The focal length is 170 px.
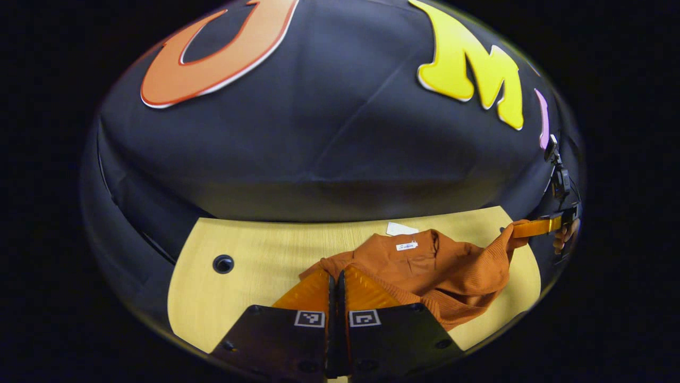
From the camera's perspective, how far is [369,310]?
0.225 feet

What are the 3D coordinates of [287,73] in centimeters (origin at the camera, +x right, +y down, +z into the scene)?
(-5.3, -13.9, 12.5)

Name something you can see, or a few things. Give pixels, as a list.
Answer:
- wooden table (255, 250)

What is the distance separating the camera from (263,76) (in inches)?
4.82

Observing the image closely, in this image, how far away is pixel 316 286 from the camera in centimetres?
10.2

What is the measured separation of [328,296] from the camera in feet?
0.293

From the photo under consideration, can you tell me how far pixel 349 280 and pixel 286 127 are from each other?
0.188m

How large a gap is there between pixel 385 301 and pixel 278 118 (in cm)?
21.5

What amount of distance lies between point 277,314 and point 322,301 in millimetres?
30

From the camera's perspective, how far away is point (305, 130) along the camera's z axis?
0.184 metres

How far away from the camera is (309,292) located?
93 mm

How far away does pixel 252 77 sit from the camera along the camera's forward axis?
0.121 meters

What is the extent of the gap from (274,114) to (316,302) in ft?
0.664

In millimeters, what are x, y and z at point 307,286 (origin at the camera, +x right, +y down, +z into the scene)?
(-22, 73, 102)

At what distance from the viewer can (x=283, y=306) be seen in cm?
7.5
